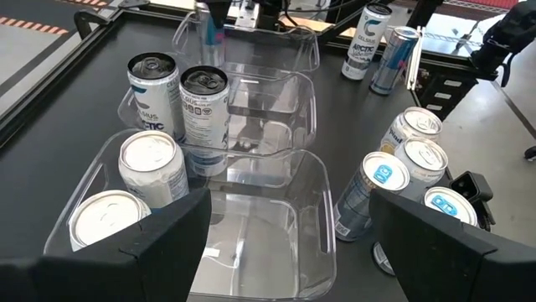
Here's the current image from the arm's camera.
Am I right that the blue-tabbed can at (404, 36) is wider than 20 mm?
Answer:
yes
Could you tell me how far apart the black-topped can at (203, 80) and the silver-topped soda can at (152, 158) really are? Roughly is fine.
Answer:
about 103 mm
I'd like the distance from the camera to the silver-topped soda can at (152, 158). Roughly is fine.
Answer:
about 274 mm
